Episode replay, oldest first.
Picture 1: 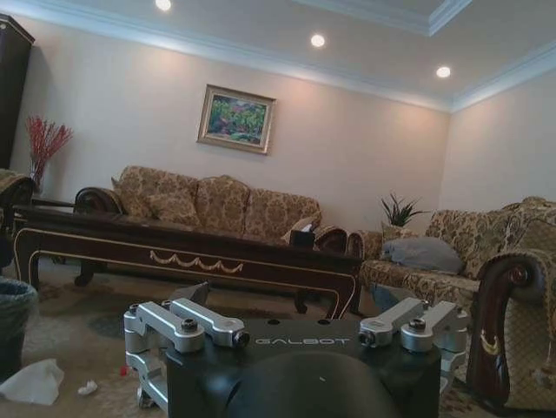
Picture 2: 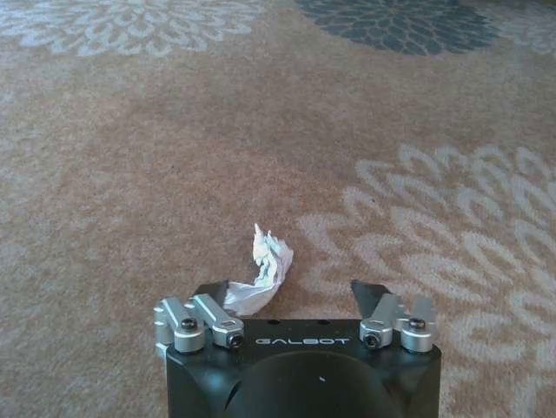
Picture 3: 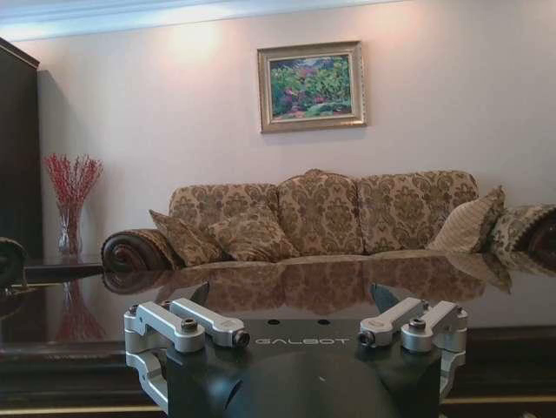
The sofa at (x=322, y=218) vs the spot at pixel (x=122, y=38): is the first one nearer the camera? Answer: yes
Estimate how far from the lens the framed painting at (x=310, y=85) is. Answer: 2.42 metres
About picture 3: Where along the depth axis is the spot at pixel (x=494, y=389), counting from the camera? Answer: 0.42 metres
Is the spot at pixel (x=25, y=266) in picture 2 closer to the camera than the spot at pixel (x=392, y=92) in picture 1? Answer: yes
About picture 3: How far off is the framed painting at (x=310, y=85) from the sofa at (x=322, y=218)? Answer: 1.00 metres
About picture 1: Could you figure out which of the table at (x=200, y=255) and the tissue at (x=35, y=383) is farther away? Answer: the table
